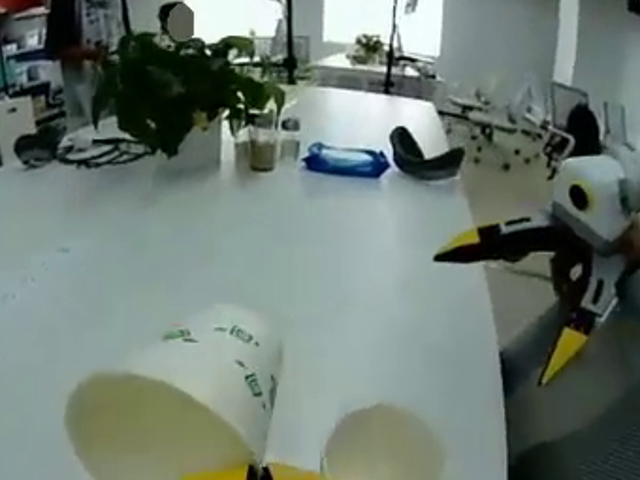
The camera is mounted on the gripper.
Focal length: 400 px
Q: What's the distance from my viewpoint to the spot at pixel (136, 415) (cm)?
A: 10.2
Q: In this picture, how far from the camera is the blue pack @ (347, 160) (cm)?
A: 81.7
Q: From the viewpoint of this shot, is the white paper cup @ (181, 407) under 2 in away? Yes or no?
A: No.
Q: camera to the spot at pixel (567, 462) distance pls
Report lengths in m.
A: 0.274
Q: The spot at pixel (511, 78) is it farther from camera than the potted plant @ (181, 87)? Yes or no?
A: Yes.
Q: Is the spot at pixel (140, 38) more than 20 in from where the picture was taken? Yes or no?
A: Yes.
